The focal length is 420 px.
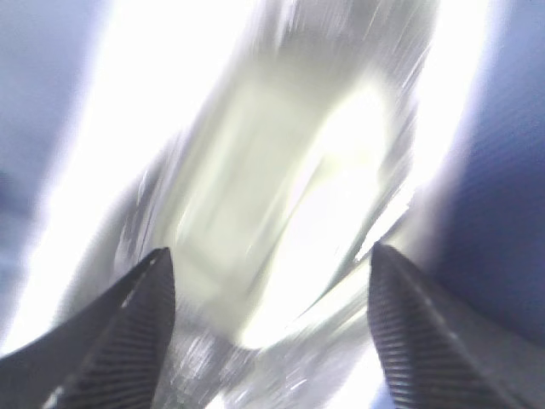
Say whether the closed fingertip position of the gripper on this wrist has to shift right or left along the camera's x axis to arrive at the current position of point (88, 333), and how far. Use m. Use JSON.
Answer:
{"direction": "left", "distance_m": 0.033}

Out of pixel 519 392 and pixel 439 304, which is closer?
pixel 519 392

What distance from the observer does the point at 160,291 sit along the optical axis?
105mm

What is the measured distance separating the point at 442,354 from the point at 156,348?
0.216ft

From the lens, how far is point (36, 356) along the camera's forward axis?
0.07 meters

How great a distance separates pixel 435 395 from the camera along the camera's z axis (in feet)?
0.26

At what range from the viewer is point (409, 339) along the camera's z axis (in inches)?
3.60

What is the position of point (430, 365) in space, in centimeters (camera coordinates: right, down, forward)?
(3.0, 3.3, 8.0)

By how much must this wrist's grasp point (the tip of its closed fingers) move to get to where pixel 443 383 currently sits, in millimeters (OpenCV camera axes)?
(31, 9, -47)

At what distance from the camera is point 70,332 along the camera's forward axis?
7.8 cm

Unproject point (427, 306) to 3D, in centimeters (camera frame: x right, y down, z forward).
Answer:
(3.1, 2.4, 8.6)

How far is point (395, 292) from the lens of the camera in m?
0.10

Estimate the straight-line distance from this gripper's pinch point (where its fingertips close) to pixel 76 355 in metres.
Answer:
0.06

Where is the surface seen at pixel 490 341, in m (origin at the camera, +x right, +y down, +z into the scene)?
(0.038, 0.027, 0.074)

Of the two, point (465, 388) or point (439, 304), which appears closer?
point (465, 388)

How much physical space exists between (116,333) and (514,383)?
67 millimetres

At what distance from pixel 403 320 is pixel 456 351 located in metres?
0.02

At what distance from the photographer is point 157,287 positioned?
0.10 meters

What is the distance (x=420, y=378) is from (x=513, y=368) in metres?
0.03

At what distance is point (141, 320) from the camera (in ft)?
0.30

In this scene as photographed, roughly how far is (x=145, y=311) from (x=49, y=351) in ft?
0.08

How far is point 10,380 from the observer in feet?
0.20
